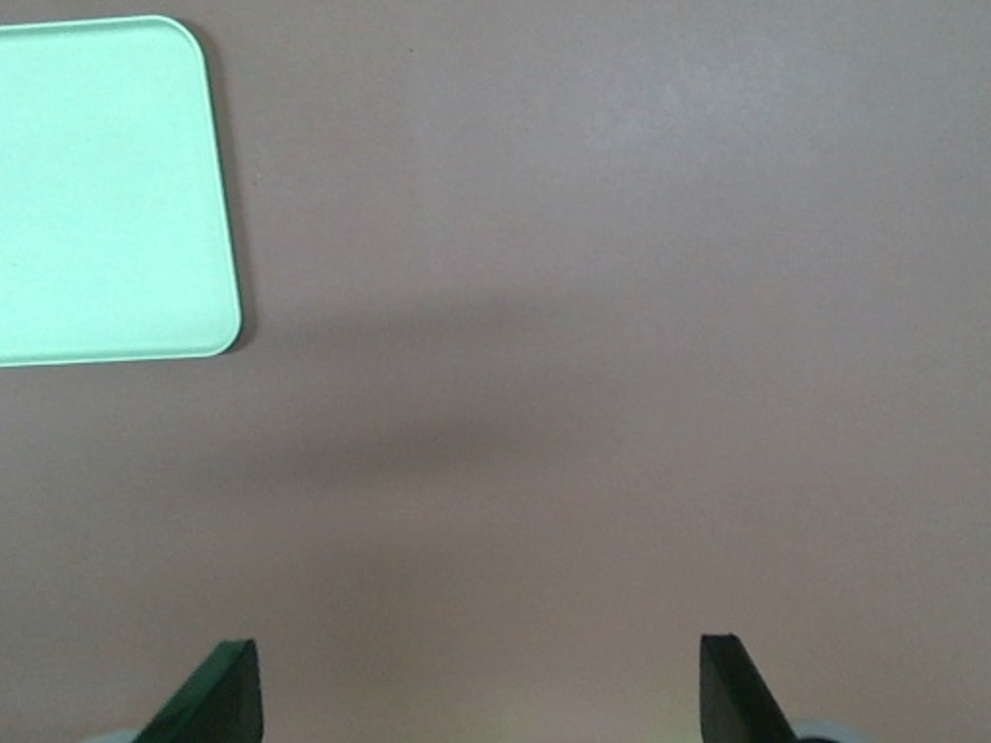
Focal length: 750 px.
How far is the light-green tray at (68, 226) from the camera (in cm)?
59.7
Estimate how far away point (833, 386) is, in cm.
61.7
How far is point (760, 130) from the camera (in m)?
0.57
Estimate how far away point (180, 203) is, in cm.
60.3
